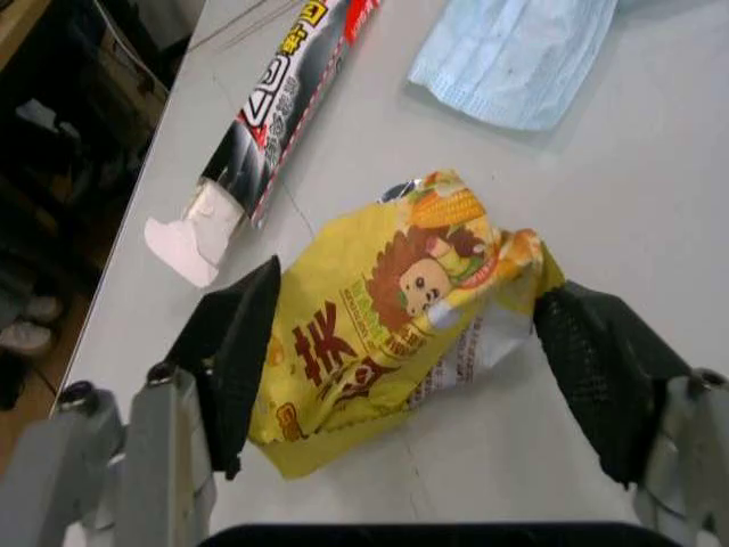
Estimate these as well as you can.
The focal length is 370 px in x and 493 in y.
Question: The light-blue mask seen at (518, 52) is how far from the camera? Tell me briefly.
Answer: Estimated at 6.9 inches.

Question: Can you tell how far the point at (461, 30) is from the camera? Tell me briefly.
Answer: Close to 7.5 inches.

Question: I want to know how far the point at (26, 278) is from the camera. Answer in a sentence.
Answer: I'd estimate 59.5 inches.

Question: Which of these is closer to the viewer: the point at (649, 484) or the yellow snack wrapper seen at (387, 309)? Answer in a sentence.
Answer: The point at (649, 484) is nearer the lens.

Question: How much distance separates the camera from the point at (85, 62)? Tell me briefly.
Answer: 62.0 inches from the camera.

Question: From the camera, how far is the point at (497, 415)? Answer in a sentence.
Answer: The camera is 4.6 inches from the point at (497, 415).

